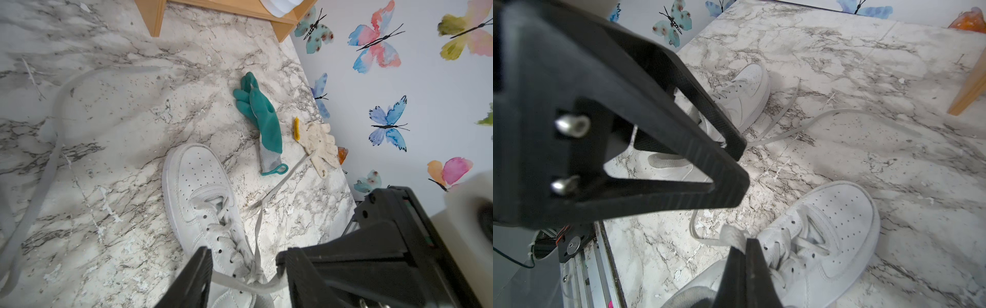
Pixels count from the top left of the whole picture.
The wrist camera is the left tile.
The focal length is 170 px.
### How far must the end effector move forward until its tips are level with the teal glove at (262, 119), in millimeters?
276

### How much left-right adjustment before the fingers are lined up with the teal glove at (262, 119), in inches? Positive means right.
1.1

